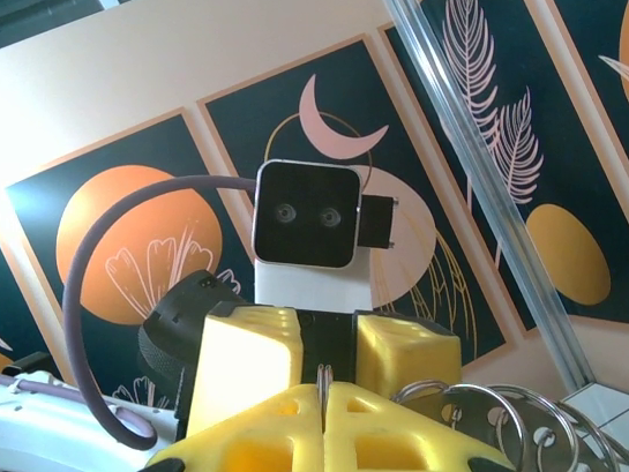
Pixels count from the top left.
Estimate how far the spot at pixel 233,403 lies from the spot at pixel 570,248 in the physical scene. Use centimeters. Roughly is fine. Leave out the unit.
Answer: 74
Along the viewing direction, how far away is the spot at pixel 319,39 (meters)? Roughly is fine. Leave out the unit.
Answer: 0.81
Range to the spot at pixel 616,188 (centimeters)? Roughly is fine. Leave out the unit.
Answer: 58
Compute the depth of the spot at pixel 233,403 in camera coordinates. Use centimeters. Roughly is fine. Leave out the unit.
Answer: 11
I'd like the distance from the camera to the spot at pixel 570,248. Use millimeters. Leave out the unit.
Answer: 715
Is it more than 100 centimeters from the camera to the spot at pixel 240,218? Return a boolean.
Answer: false
